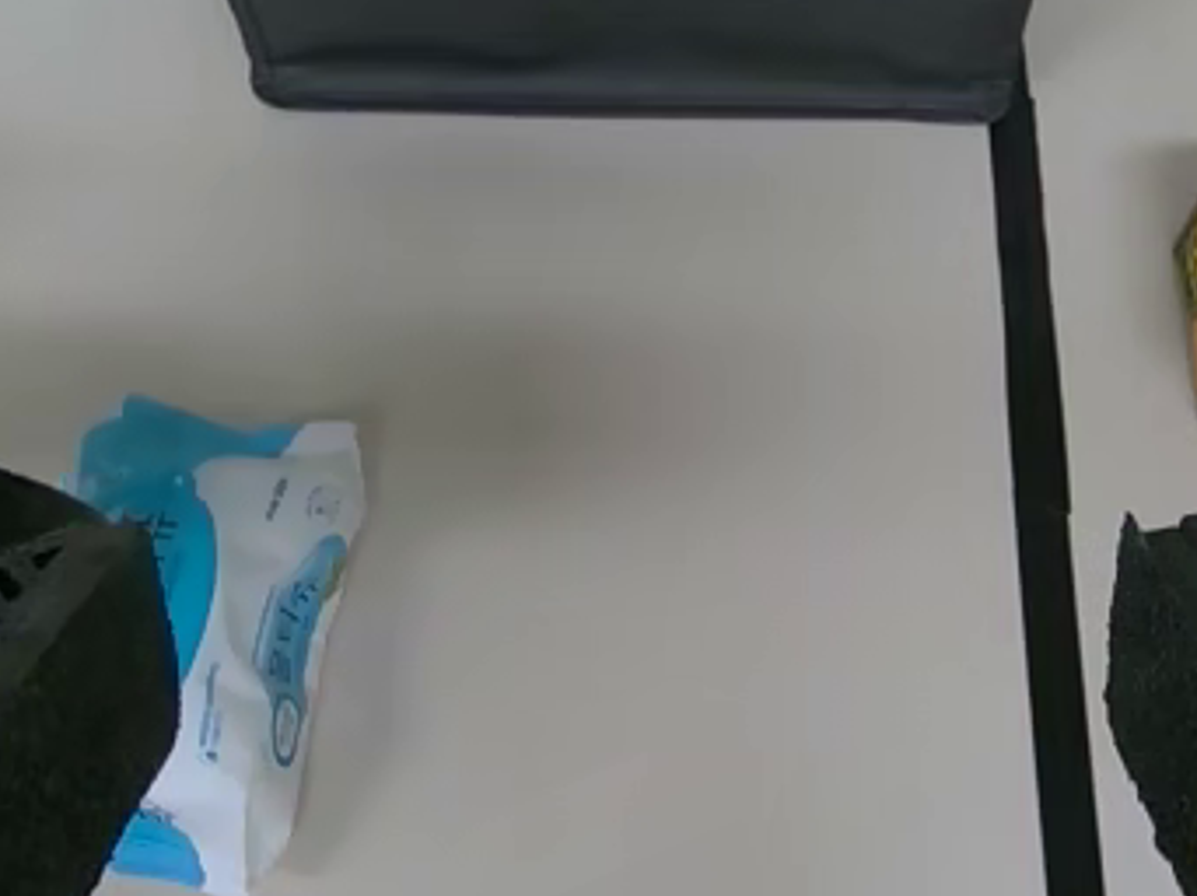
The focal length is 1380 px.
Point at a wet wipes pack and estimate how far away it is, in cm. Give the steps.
Location: (253, 516)
Opposite edges: (168, 878), (229, 427)
Size in pixels = sqrt((229 - 168)^2 + (878 - 427)^2) = 455 px
Physical size: about 14.0 cm
Distance = focal length * physical size / size in pixels = 1380 * 14.0 / 455 = 42.5 cm
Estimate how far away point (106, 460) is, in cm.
42.2
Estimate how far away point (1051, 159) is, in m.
0.533
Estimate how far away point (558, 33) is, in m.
0.508
